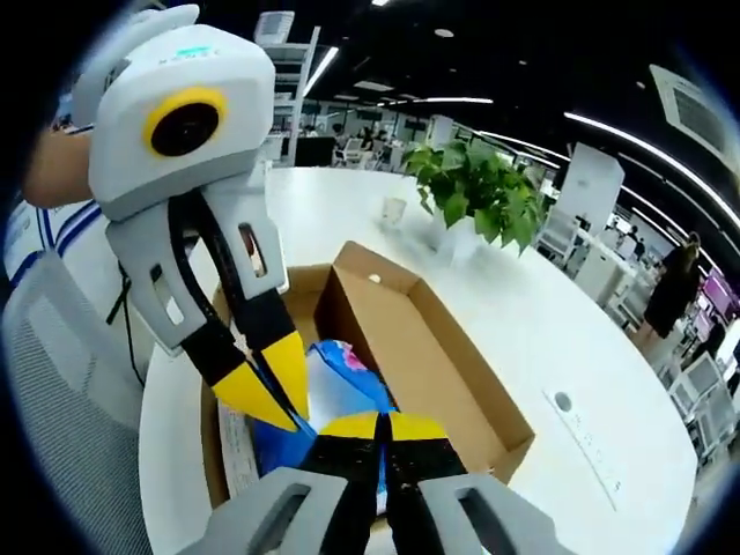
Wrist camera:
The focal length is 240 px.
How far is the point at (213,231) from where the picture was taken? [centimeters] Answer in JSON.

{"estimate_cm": 8.7}

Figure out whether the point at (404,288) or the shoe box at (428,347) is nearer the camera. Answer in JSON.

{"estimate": "shoe box at (428,347)"}

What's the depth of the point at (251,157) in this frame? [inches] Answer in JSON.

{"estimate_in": 3.1}

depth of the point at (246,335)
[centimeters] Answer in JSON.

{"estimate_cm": 9.6}

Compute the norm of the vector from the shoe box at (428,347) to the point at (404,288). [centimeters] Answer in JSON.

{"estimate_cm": 12.7}

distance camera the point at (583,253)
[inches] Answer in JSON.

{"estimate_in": 89.3}

